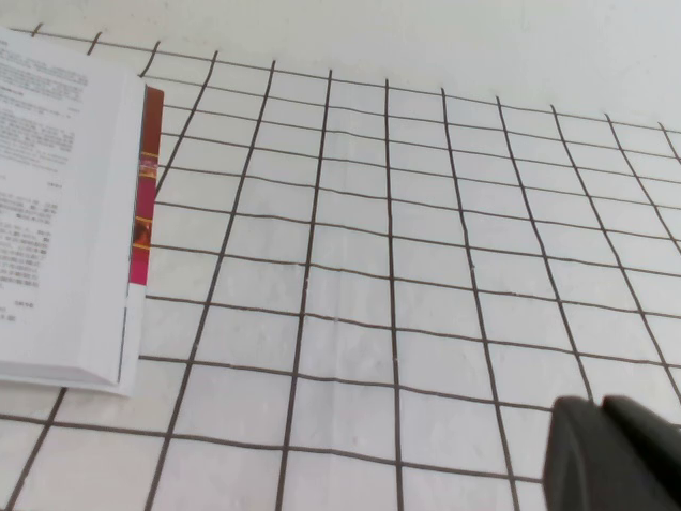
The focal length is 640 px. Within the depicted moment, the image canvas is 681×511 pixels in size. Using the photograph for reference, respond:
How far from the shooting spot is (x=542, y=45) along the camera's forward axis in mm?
566

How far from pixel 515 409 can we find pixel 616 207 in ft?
0.749

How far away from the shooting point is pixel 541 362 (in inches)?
13.46

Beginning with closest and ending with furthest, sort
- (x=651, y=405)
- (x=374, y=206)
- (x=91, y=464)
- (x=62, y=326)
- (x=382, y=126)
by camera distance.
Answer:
1. (x=91, y=464)
2. (x=62, y=326)
3. (x=651, y=405)
4. (x=374, y=206)
5. (x=382, y=126)

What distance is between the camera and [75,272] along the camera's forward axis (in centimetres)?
31.2

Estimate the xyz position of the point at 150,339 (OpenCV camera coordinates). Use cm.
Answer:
(-9.3, 4.1, 31.5)

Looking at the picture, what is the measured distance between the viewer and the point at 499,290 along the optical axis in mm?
383

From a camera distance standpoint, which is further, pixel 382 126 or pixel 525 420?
pixel 382 126

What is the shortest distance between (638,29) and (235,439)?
19.13 inches

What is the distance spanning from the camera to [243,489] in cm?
26.1

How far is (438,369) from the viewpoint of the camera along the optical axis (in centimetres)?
32.8

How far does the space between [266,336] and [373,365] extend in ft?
0.186

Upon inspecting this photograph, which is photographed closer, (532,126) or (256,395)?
(256,395)

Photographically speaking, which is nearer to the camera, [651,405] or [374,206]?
[651,405]

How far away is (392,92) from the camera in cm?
57.1

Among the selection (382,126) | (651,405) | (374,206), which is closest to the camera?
(651,405)

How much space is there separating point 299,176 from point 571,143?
24.5cm

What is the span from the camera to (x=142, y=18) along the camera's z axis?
57.0 centimetres

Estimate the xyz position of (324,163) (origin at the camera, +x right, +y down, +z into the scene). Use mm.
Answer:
(-11, -67, 466)

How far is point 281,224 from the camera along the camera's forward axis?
402 millimetres

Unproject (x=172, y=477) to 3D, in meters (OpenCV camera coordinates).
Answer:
(-0.068, 0.090, 0.261)

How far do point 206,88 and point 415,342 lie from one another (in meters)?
0.300

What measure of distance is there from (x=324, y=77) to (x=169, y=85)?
0.134 m
